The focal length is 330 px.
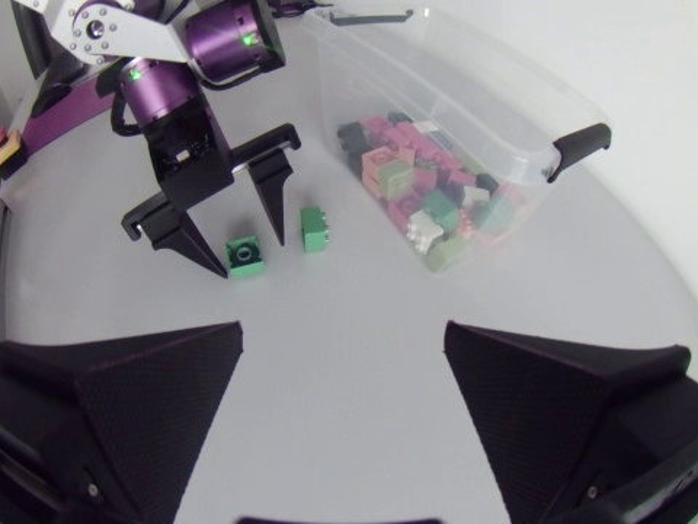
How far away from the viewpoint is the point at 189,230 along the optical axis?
25.0 cm

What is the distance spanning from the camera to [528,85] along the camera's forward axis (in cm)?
27.0

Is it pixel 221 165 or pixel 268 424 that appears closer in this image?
pixel 221 165

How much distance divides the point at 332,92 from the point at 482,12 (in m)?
0.433

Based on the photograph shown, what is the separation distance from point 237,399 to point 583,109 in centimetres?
40.2

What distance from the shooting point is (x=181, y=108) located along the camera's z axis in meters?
0.174

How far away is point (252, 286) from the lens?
30.0 centimetres

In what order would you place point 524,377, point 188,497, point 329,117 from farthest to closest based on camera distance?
point 329,117, point 188,497, point 524,377

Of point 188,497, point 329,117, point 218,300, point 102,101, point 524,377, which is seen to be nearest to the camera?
point 524,377

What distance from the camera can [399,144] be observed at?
0.861ft

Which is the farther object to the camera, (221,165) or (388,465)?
(388,465)

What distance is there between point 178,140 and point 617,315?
1.595 ft

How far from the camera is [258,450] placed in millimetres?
224

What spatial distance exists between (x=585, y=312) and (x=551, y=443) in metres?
0.345

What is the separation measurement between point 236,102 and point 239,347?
1.553 ft

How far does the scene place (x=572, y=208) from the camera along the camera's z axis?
0.399 m

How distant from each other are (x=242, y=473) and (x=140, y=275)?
0.215 meters

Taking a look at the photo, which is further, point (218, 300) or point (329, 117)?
point (329, 117)

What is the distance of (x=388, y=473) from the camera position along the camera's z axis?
222mm

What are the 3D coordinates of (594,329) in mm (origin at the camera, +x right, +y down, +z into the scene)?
(280, 82, 298)

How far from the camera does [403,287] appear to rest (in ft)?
1.024

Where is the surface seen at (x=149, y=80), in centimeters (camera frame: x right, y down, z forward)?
(-12.5, -11.1, 15.6)

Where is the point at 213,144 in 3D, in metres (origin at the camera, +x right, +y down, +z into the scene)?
(-0.089, -0.076, 0.194)
